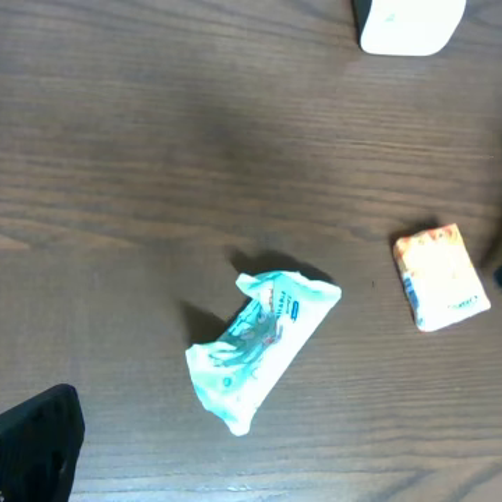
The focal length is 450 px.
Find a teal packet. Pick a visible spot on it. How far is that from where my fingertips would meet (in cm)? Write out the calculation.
Where the fingertips would meet: at (291, 411), depth ≈ 9.5 cm
Teal packet: at (237, 364), depth ≈ 29.6 cm
Forward = object depth - fingertip depth = 29.6 - 9.5 = 20.1 cm
Right of the fingertips ≈ -3.7 cm
Down from the fingertips ≈ 4.0 cm
Distance = √(forward² + right² + down²) = √(20.1² + (-3.7)² + 4.0²) = 20.8 cm
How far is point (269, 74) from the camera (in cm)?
40.2
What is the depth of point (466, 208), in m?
0.41
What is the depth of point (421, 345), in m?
0.37
